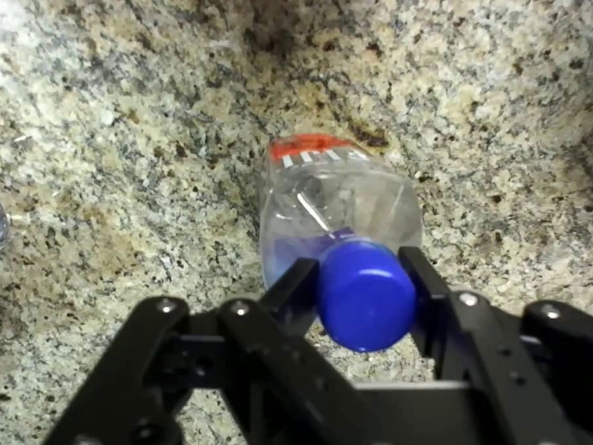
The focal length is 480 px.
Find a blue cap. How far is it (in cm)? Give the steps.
Position in the image: (367, 288)
Edges: (363, 351), (370, 242)
Size in the image = √((370 − 363)² + (351 − 242)²) = 109 px
Actual size ≈ 3.3 cm
Distance = focal length × actual size ÷ size in the image = 480 × 3.3 ÷ 109 = 14.5 cm
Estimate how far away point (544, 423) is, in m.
0.08
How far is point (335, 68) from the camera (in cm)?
30.5
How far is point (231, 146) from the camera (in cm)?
32.7
